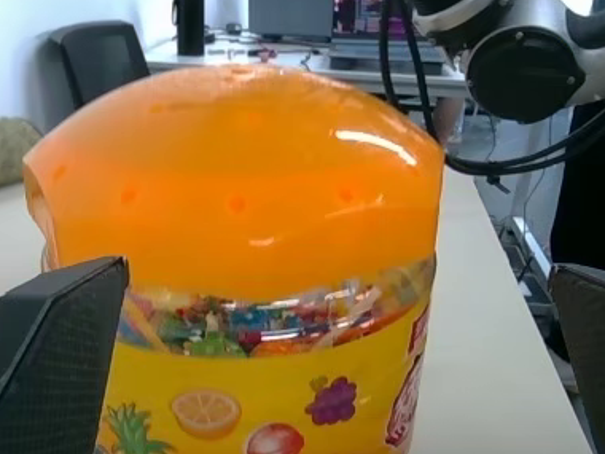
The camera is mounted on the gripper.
Query: Tell me: point (7,392) or point (312,311), which is nearer the camera?
Result: Closer: point (7,392)
Query: What's the length of the vector from point (185,381) to point (312,311)? Give it in millimetres.
Result: Roughly 33 mm in a straight line.
Query: Say the depth of point (290,313). Give it in millimetres.
Result: It's about 140 mm away.
Query: depth check: point (185,381) vs point (110,348), which is farther
Result: Point (185,381) is the more distant one.
Query: Tell me the distance from the camera to point (247,408). Give it in millimetres.
Result: About 146 mm from the camera.
Query: From the camera, how far is point (202,228)? Give it in millimetres.
Result: It's 131 mm away.
